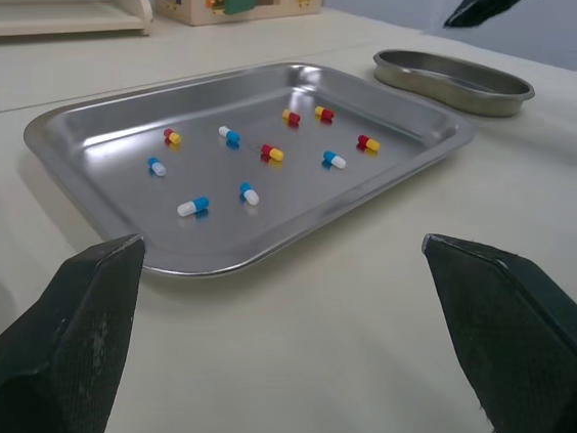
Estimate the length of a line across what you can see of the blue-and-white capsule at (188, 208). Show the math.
Real span: about 2.0 cm
Edge pixels: (178, 212), (207, 201)
Span in pixels = sqrt((207 - 178)^2 + (212 - 201)^2) = 31 px
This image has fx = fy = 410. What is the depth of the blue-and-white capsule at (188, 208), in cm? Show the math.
Distance = focal length * real span / span in pixels = 410 * 2.0 / 31 = 26.5 cm
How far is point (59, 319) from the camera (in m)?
0.061
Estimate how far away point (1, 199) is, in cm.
23.9
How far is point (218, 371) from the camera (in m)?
0.159
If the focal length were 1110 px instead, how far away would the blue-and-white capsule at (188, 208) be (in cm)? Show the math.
Distance = focal length * real span / span in pixels = 1110 * 2.0 / 31 = 71.6 cm
